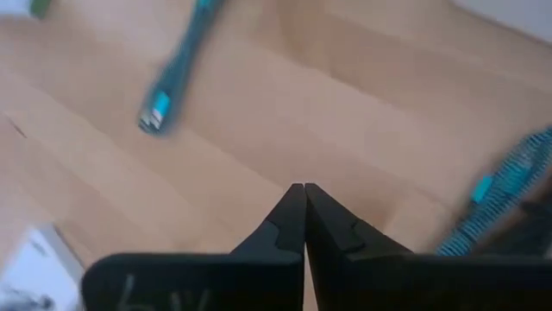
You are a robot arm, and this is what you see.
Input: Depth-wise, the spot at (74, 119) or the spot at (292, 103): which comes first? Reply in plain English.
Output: Looking at the spot at (74, 119) and the spot at (292, 103), what sits nearer the lens is the spot at (292, 103).
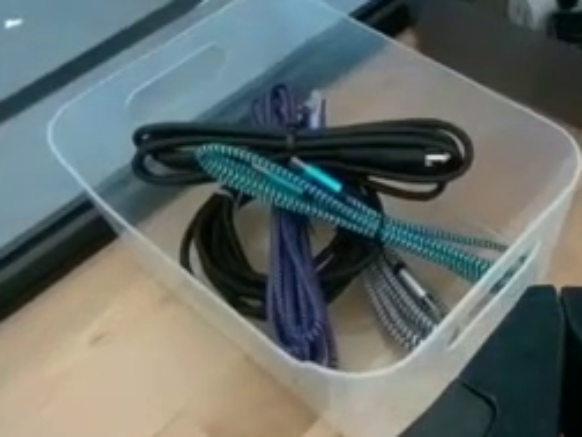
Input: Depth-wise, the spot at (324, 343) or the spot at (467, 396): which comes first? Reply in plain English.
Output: Looking at the spot at (324, 343) and the spot at (467, 396), what sits nearer the lens is the spot at (467, 396).
